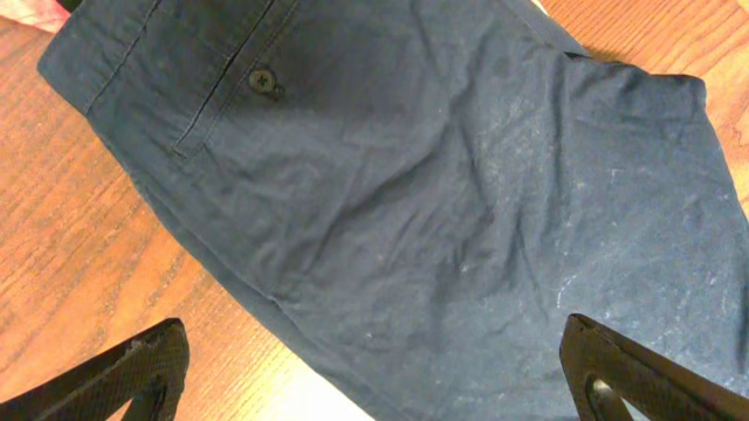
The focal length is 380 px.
To be in line with the navy cloth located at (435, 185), the fingertips should slide 4 cm right.
According to the wrist camera, the dark button sits relative to the claw's center line at 5 cm up.
Measured sideways from the fingers, the position of the dark button is 7 cm left.
